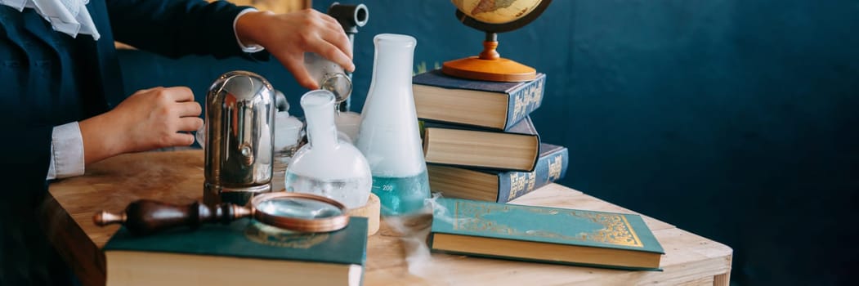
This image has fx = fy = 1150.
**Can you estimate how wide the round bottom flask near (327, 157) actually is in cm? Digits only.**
7.0

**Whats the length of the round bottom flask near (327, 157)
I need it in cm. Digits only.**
11.3

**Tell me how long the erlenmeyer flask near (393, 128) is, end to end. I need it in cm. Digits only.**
18.3

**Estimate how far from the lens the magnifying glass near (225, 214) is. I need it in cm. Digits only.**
96.7

